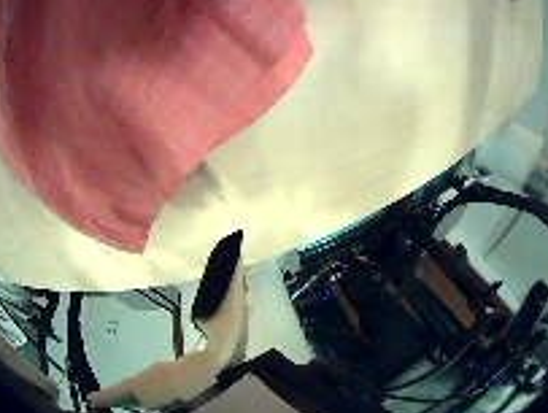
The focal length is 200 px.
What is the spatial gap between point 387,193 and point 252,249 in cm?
10.5

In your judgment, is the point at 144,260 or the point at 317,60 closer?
the point at 317,60

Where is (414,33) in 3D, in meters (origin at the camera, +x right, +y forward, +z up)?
(0.074, 0.064, 0.080)

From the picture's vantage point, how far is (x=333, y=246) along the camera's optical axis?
277 mm

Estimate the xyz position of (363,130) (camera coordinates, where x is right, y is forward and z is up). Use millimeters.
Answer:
(47, 96, 37)

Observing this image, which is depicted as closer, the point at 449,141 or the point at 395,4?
the point at 395,4

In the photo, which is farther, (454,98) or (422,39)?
(454,98)

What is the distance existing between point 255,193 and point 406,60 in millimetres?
105

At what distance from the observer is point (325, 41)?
59 millimetres

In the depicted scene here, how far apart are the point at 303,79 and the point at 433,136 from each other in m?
0.121

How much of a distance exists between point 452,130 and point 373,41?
0.411 ft

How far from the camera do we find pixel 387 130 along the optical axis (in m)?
0.102

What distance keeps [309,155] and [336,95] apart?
0.031 metres

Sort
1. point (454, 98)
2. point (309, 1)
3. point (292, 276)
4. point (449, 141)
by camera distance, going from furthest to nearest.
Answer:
1. point (292, 276)
2. point (449, 141)
3. point (454, 98)
4. point (309, 1)

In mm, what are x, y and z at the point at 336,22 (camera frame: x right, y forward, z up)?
(25, 54, 68)

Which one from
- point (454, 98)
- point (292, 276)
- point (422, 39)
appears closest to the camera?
point (422, 39)

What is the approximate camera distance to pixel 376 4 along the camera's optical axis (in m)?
0.050

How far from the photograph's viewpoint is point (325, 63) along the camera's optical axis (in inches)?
2.59

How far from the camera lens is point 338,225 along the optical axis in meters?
0.149

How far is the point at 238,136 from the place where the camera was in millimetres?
79

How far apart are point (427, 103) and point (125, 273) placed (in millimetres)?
229

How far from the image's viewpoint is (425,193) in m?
0.277

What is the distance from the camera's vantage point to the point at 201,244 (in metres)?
0.119
